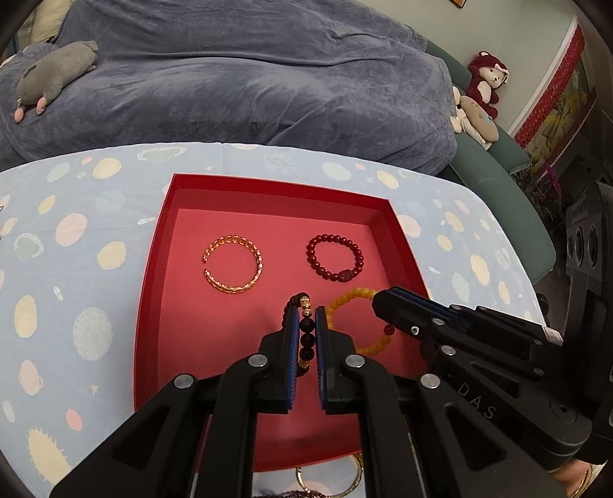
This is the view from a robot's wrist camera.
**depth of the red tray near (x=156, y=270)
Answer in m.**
0.166 meters.

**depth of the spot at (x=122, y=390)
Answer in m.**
0.126 meters.

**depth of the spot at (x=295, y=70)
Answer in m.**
0.811 meters.

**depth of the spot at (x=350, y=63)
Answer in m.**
0.893 meters.

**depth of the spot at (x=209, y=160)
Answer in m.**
0.297 meters.

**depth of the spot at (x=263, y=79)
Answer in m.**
0.652 meters.

